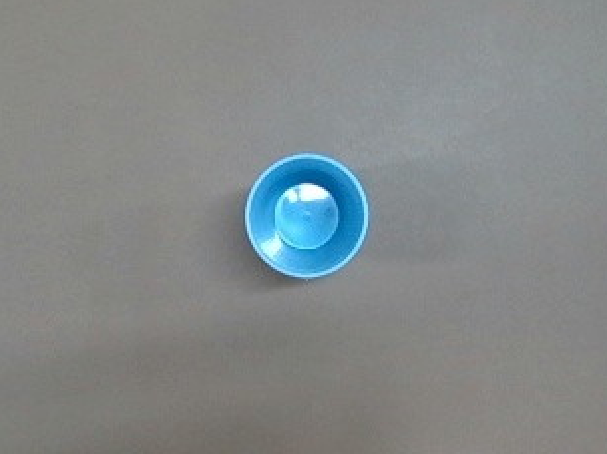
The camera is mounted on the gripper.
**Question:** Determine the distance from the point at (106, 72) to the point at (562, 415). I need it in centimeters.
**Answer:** The distance is about 45.9 cm.

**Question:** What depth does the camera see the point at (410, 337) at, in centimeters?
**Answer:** It's 62.4 cm away.

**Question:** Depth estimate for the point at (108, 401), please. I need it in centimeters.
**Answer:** 62.7 cm, roughly.

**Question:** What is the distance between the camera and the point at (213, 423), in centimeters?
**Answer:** It's about 62.7 cm away.

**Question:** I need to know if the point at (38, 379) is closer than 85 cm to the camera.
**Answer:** Yes

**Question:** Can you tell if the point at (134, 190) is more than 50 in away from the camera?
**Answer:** No

